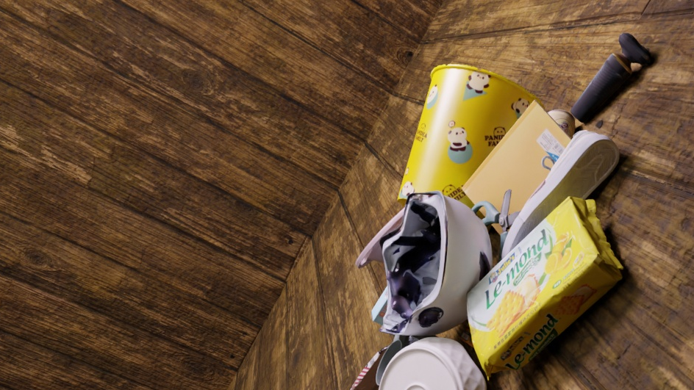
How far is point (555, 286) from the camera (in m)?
0.87
